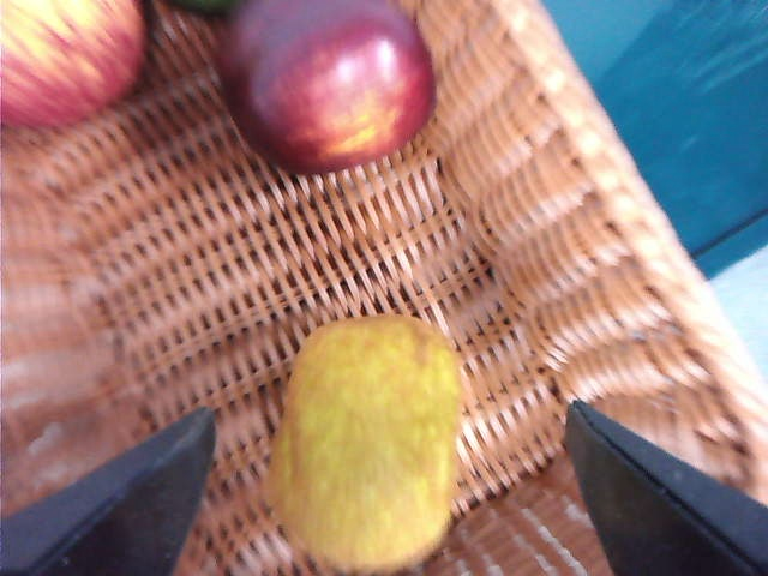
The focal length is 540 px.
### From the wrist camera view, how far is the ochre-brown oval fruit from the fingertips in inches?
0.8

